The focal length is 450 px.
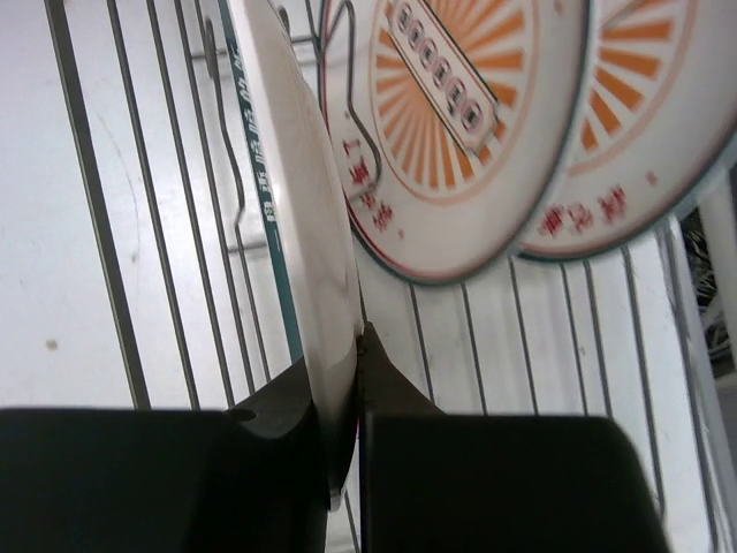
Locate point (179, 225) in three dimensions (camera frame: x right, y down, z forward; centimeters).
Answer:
(-11.4, -3.5, 27.1)

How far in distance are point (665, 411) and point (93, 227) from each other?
0.383 meters

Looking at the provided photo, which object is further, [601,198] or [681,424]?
[681,424]

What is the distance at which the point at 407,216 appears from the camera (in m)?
0.224

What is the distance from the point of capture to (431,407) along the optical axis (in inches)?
3.22

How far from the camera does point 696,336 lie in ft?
0.986

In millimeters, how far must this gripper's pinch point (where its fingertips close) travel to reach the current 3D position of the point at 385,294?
132

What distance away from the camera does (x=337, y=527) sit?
28.4 cm

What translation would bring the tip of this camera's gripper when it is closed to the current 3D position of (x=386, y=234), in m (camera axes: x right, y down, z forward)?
(0.015, -0.042, 0.086)

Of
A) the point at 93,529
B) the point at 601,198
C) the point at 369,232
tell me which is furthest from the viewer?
the point at 369,232

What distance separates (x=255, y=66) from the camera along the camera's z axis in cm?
7.2

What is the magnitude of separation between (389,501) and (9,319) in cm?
32.3

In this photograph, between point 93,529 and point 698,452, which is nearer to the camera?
point 93,529

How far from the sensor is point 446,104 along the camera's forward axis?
0.187 m

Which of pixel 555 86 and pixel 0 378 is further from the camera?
pixel 0 378

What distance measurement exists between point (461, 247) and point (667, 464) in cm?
24.4

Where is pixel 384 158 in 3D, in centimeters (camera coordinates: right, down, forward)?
(0.8, -6.5, 23.6)

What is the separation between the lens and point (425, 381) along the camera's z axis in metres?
0.285

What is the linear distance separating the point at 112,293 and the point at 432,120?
0.696 ft

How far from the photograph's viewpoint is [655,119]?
6.33 inches

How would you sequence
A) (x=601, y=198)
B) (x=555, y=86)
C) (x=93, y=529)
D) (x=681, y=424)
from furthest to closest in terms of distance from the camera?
(x=681, y=424) > (x=601, y=198) > (x=555, y=86) > (x=93, y=529)

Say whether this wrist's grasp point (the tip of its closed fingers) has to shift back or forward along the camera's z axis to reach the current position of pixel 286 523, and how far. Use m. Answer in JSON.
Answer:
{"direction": "back", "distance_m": 0.086}

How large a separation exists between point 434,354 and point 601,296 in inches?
4.53

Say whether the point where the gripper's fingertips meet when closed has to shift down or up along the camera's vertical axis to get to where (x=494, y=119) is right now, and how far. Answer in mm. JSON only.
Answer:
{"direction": "up", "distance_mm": 77}

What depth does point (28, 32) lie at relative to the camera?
25.9 cm

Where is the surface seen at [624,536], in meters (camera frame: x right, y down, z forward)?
(0.016, 0.016, 0.028)

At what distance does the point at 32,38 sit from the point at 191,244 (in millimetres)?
149
